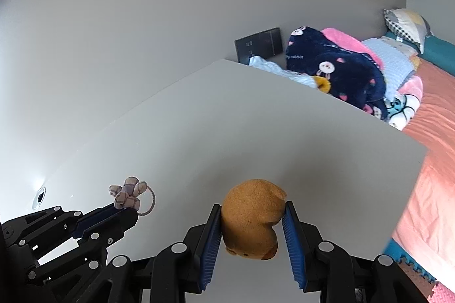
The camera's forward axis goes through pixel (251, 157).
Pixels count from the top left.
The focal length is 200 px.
Report the vector from the camera to the orange plush toy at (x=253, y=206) as three numbers in cm, with axes x right, y down, z forward.
Answer:
(0.0, 2.5, 10.3)
